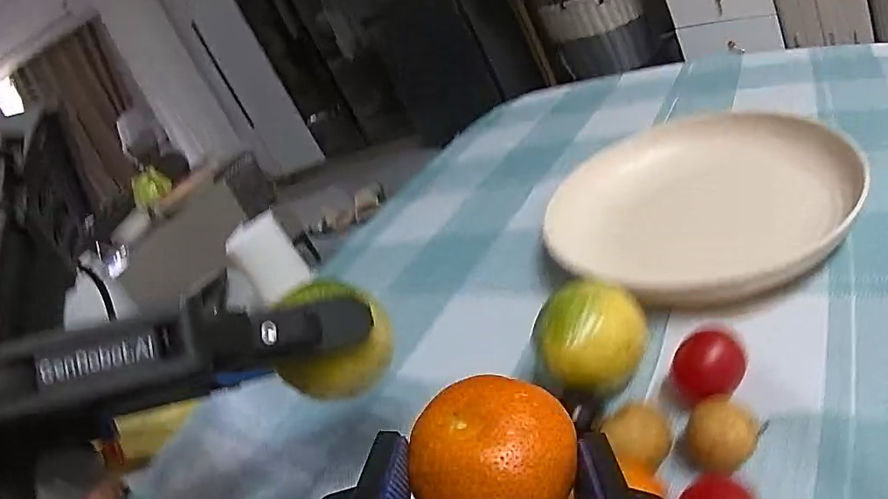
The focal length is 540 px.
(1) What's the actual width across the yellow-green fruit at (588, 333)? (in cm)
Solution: It measures about 4.4 centimeters.
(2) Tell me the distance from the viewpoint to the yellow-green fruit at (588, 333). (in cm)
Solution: 20.0 centimeters or so.
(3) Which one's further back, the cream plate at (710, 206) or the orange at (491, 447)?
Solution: The cream plate is further away.
